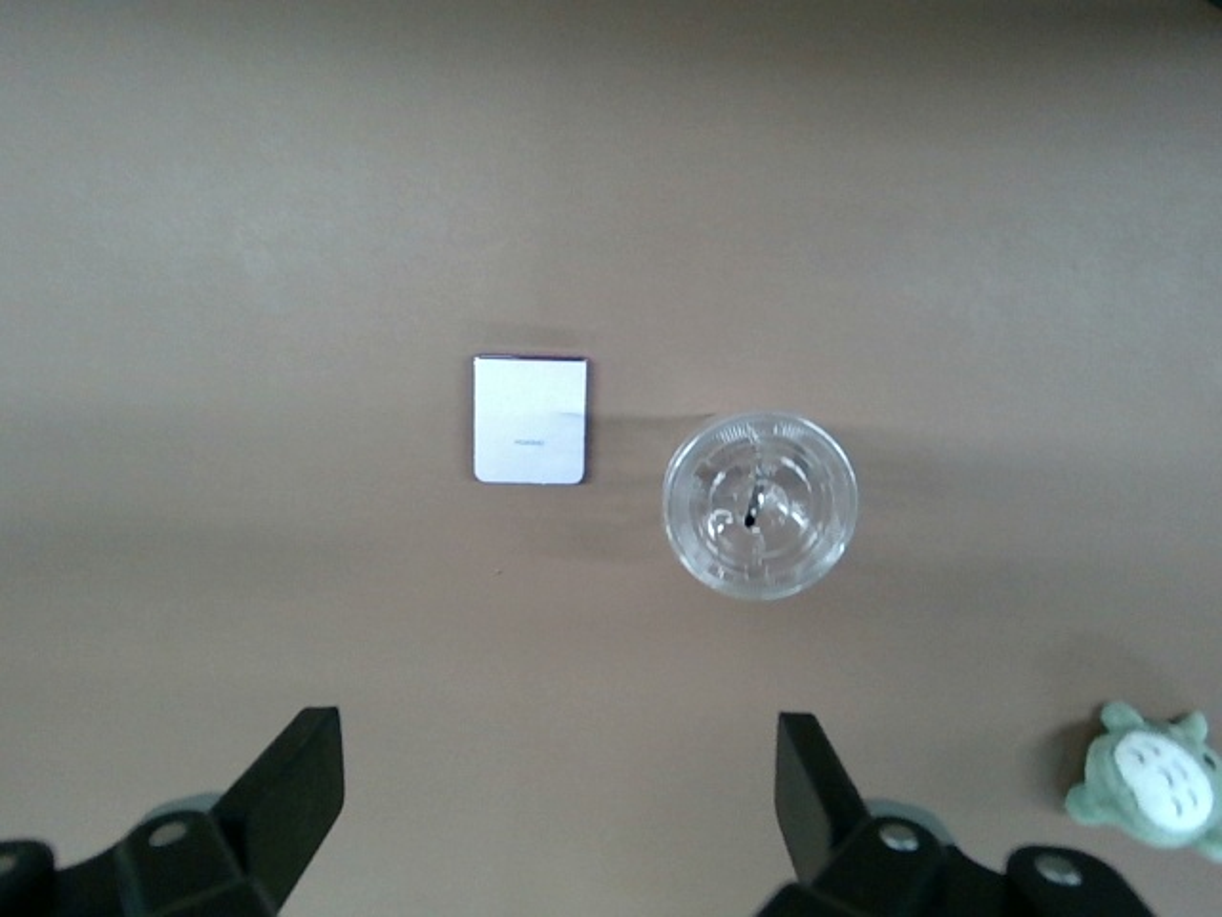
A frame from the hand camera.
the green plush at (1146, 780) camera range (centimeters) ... 49.8
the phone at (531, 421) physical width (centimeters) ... 7.8
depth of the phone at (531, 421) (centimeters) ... 50.3
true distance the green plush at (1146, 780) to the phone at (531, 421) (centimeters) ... 48.4
